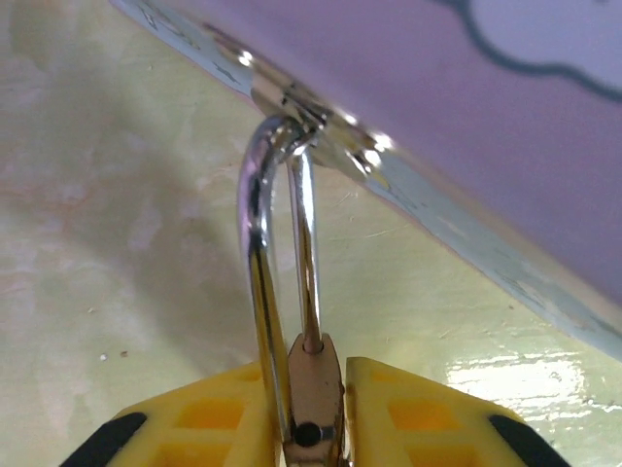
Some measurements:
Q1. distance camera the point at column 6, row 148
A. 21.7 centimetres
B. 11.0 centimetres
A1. B.

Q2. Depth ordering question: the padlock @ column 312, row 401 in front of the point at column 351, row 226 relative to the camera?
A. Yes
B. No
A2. A.

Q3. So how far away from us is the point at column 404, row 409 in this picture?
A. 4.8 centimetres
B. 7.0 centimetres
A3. B.

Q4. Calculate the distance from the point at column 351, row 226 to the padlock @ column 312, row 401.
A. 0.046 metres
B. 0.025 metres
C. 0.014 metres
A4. A.

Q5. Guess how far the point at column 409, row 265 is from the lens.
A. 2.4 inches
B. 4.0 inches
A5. B.

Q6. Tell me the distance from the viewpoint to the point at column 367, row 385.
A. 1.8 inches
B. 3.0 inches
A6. B.

